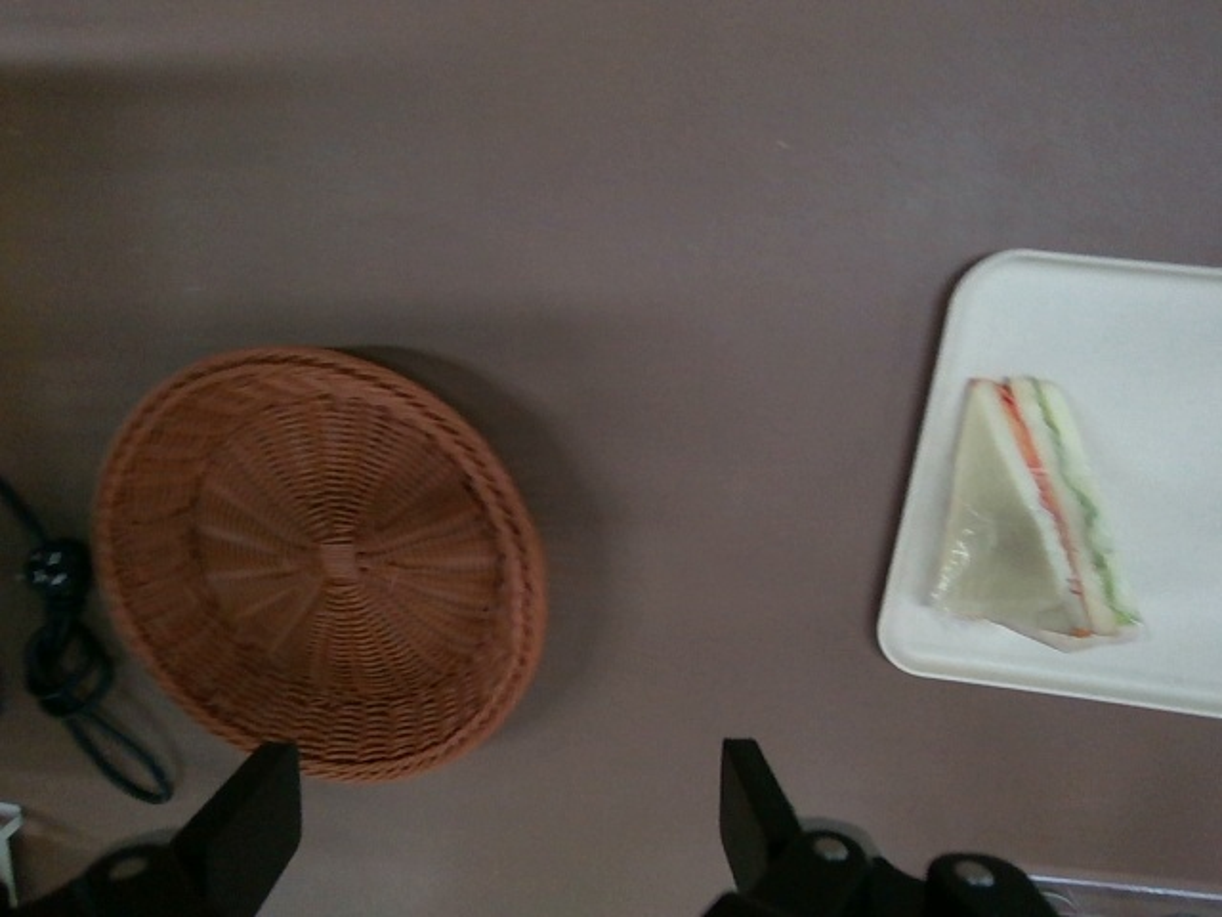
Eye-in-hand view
the basket at 316,554 - width (millimeters) ... 288
depth reading for the wrapped sandwich at 1032,518 (millimeters) ... 442
range the basket at 316,554 to the wrapped sandwich at 1032,518 (millimeters) ... 455
deeper of the basket at 316,554 and the tray at 1146,316 ... basket
